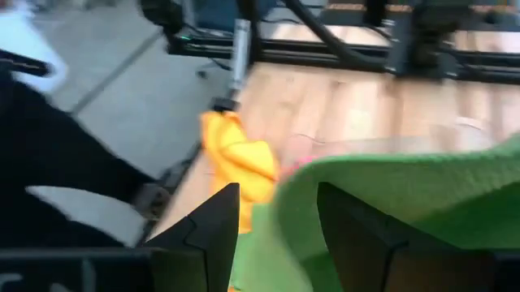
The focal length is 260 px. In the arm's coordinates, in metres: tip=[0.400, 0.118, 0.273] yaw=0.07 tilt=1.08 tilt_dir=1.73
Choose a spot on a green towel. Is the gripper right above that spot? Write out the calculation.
Green towel: pixel (450, 193)
Where the gripper would land: below the image
Offset right in the image ≈ 0.063 m
Offset up in the image ≈ -0.006 m (as if seen from straight overhead; perspective puts the point's pixel above the landing spot)
Image right, in the arm's axes = (cos(yaw), sin(yaw)) = (cos(0.07), sin(0.07)) = (0.998, 0.070)
Image up, in the arm's axes = (-sin(yaw), cos(yaw)) = (-0.070, 0.998)
Move = offset right × image right + offset up × image up = 0.063 × (0.998, 0.070) + (-0.006) × (-0.070, 0.998) = (0.063, -0.002) m
New position = tip + move = (0.400, 0.118) + (0.063, -0.002) = (0.463, 0.116) m
Distance to move = √(0.063² + (-0.002)²) = 0.063 m
Lined up (within 0.02 m)? 0.063 ≥ 0.02, so no
